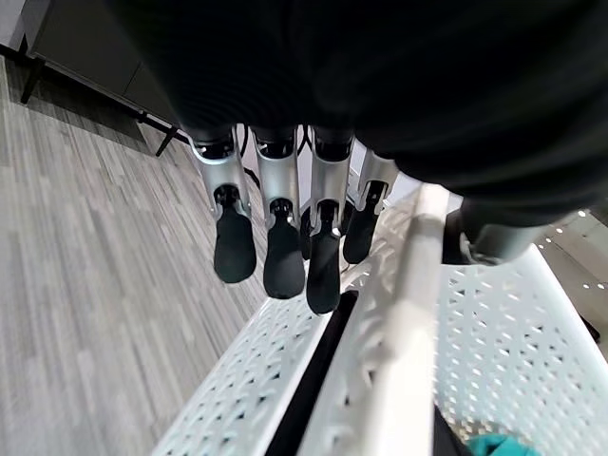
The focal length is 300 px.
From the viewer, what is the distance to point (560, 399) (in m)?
0.227

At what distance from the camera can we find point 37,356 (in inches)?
27.67

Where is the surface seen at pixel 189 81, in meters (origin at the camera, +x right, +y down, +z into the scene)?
(-0.025, -0.034, 0.061)

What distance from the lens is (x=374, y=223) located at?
12.1cm

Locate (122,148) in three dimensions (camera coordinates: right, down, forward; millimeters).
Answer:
(-957, -489, 1514)

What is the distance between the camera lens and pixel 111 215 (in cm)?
115.5

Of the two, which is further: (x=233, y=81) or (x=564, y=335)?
(x=564, y=335)

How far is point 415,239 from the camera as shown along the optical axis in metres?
0.111

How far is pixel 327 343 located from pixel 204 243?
4.442 ft

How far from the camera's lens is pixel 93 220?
42.49 inches

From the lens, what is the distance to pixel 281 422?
0.117 m

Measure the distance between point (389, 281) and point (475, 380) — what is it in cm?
21.6

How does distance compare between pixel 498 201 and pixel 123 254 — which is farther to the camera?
pixel 123 254

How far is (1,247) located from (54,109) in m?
0.912

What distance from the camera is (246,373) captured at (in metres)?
0.154

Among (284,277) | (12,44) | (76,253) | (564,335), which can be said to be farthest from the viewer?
(12,44)

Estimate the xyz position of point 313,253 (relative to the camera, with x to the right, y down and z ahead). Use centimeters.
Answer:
(0.1, 0.3, 11.3)

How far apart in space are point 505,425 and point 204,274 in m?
1.158

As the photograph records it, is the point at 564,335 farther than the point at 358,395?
Yes

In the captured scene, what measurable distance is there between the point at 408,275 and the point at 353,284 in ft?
0.178

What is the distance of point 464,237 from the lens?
3.94 inches

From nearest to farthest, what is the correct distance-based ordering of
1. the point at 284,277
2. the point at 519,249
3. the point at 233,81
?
1. the point at 233,81
2. the point at 519,249
3. the point at 284,277

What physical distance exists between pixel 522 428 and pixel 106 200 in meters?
1.406
